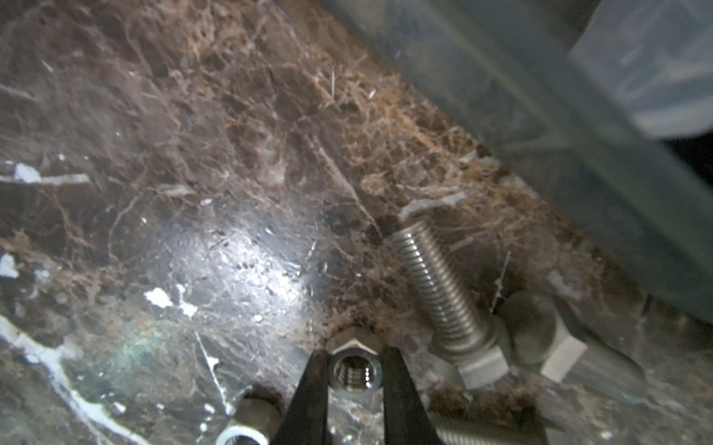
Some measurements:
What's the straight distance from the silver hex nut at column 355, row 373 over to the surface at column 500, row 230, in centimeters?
About 7 centimeters
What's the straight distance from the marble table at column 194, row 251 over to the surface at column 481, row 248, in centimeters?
About 11 centimeters
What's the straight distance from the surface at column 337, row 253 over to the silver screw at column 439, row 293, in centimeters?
About 4 centimeters
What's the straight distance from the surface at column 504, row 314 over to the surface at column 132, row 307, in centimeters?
About 15 centimeters
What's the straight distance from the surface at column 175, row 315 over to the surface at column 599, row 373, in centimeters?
About 16 centimeters
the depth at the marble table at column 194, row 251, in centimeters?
About 10 centimeters
